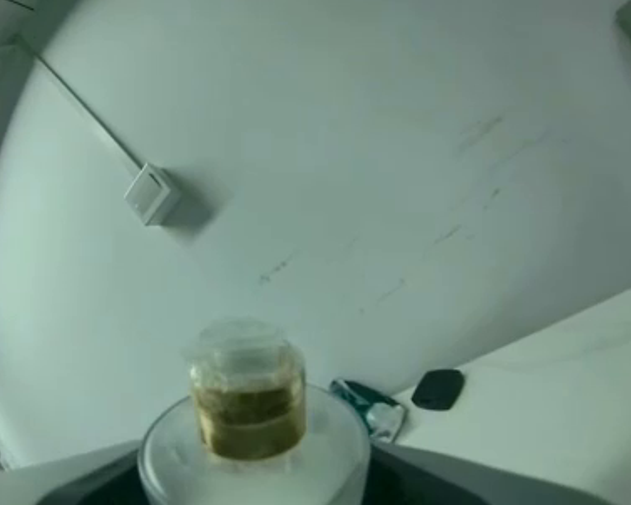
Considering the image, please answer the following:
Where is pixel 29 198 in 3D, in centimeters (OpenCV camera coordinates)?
(-86.4, -24.5, 49.8)

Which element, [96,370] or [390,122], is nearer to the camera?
[390,122]

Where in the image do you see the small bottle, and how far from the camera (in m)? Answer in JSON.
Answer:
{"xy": [251, 502], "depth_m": 0.042}

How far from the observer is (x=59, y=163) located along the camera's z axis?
47.8cm

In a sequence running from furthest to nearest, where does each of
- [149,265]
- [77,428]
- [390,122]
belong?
[77,428]
[149,265]
[390,122]

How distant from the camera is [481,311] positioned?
0.397 m

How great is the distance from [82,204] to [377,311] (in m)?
0.707

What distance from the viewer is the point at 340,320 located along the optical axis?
1.385 ft

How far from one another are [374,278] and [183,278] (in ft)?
1.157

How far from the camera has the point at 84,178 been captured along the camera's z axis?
46.7 cm

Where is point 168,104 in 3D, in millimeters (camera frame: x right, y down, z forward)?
(-271, -315, 439)

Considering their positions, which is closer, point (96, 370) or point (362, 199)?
point (362, 199)

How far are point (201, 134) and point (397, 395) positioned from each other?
23.26 inches

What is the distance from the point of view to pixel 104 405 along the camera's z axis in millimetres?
495

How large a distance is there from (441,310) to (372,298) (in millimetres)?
115

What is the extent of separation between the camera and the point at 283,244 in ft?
1.404

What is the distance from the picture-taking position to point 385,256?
412mm

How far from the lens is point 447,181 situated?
39.9cm
